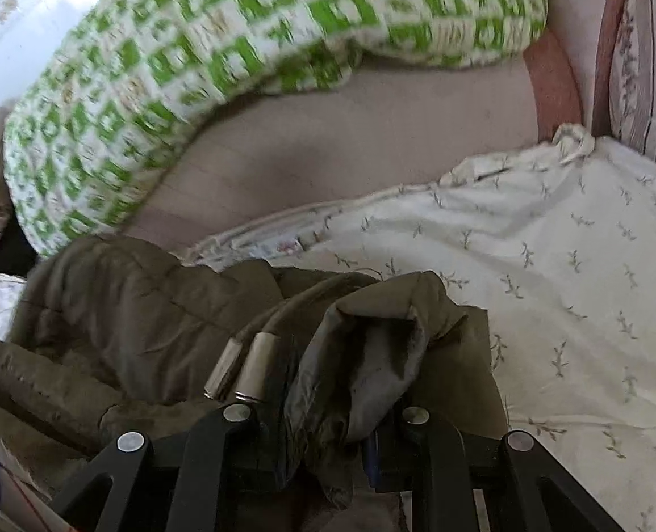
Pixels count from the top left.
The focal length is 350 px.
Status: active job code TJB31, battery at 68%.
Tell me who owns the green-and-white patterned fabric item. I can't tell from the photo who owns it.
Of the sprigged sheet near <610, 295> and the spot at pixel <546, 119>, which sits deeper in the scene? spot at pixel <546, 119>
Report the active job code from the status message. TJB31
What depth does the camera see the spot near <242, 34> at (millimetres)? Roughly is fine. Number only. 224
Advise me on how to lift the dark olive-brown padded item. Grip a thick fold firmly and lift slowly.
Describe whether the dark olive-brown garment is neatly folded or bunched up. It is bunched up and crumpled.
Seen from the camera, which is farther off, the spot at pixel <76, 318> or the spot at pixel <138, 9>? spot at pixel <138, 9>
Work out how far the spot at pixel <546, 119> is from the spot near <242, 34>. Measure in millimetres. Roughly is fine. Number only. 356
